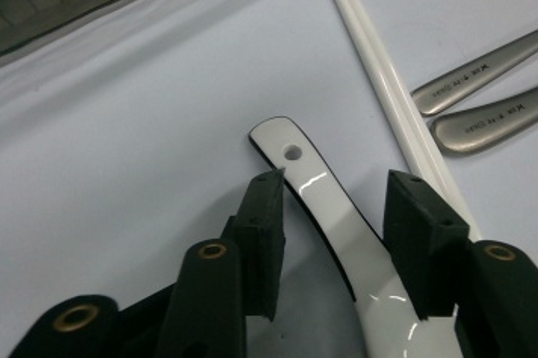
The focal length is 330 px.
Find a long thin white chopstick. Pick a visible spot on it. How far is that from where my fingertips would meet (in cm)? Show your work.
Where the fingertips would meet: pixel (334, 198), depth ≈ 11.4 cm
Long thin white chopstick: pixel (423, 157), depth ≈ 12.4 cm
Forward = object depth - fingertip depth = 12.4 - 11.4 = 1.0 cm
Right of the fingertips ≈ 3.5 cm
Down from the fingertips ≈ -1.5 cm
Straight-line distance = √(forward² + right² + down²) = √(1.0² + 3.5² + (-1.5)²) = 3.9 cm
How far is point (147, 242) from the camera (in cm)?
10.7
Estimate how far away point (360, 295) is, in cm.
10.1
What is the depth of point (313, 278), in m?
0.11
